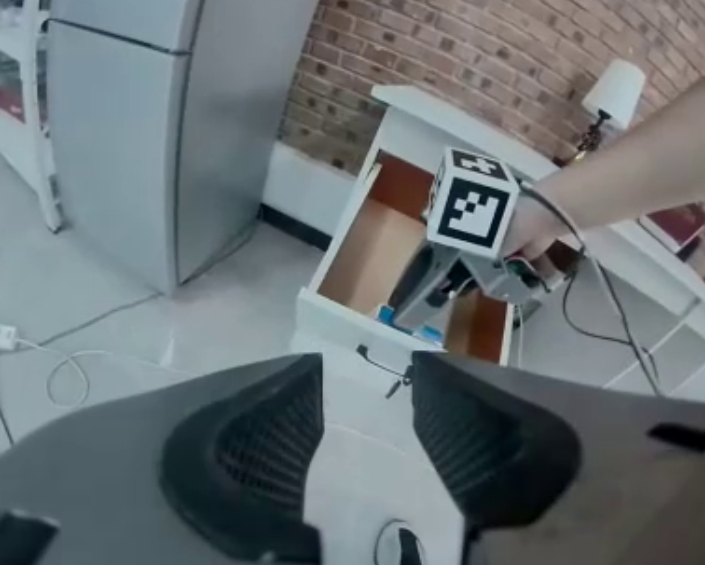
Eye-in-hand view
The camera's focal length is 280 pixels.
Work out how much farther the drawer at pixel (x=370, y=245) lies from the camera than the point at (x=534, y=280) does.
24.2 cm
Could you check which is nearer to the camera, the point at (x=122, y=207) or the point at (x=353, y=399)?
the point at (x=122, y=207)
So how far away from us is the lamp at pixel (x=610, y=92) in this picture?
47.3 cm
Guess how far the point at (x=241, y=243) is from the lens.
106.0 cm
Which of these is closer to the viewer: the point at (x=411, y=161) or the point at (x=414, y=114)?
the point at (x=414, y=114)
What is the distance between the lamp at pixel (x=610, y=92) and the drawer at pixel (x=370, y=245), measured point to point?
79.9 cm
Range to the point at (x=179, y=60)?
33.4 cm
